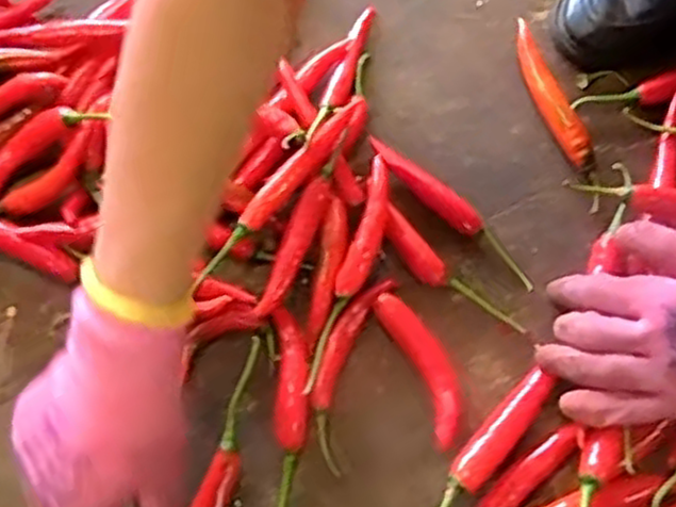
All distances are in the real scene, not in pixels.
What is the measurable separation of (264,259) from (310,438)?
12.7 cm

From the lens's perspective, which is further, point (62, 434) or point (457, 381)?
point (457, 381)

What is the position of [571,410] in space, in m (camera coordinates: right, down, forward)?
(0.149, 0.100, 0.515)

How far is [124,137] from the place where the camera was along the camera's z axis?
1.184 ft

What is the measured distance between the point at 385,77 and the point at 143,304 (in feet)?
1.014

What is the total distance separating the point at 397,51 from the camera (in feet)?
1.997

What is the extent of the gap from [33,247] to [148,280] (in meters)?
0.204

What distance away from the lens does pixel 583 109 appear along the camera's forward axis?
0.605 m

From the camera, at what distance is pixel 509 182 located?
1.933 ft

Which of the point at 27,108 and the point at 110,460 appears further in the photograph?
the point at 27,108

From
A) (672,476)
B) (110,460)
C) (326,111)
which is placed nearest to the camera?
(110,460)

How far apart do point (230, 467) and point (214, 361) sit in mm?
70

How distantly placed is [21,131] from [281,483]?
30.0 centimetres

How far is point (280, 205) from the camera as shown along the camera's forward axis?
1.786 feet

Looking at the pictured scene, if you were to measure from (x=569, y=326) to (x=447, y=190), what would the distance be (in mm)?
125

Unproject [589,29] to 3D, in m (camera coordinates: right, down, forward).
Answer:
(0.193, -0.172, 0.599)

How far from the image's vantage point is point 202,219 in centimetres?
38.0

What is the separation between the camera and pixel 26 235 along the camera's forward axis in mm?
528

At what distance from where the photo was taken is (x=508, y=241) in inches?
22.62

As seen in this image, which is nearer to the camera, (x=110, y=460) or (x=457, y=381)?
(x=110, y=460)

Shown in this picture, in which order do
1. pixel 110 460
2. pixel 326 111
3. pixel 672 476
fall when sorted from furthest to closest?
pixel 326 111 > pixel 672 476 > pixel 110 460

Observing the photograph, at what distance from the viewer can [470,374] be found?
1.811 feet

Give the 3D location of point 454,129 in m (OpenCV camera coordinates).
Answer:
(0.089, -0.096, 0.602)
